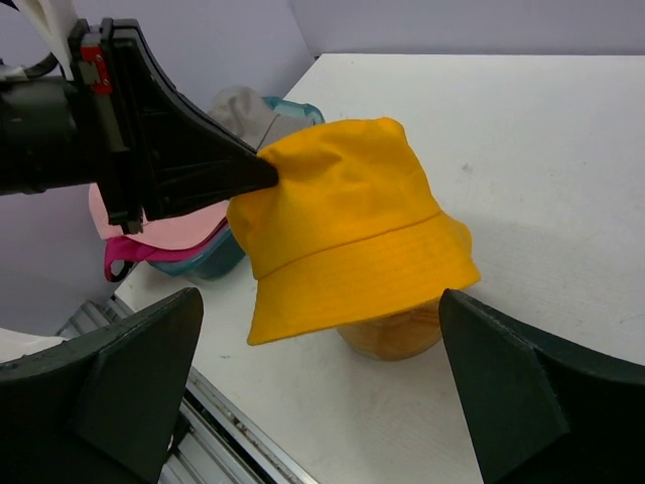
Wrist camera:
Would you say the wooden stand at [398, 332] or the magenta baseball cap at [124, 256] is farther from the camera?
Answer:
It would be the magenta baseball cap.
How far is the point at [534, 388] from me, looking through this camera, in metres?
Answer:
0.081m.
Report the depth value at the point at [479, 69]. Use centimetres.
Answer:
It's about 67.8cm away.
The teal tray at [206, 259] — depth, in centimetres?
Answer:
That's 57.2cm.
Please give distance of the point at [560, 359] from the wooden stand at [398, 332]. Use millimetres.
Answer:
It comes to 372mm.
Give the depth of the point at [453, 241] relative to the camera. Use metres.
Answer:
Estimated at 0.259m.
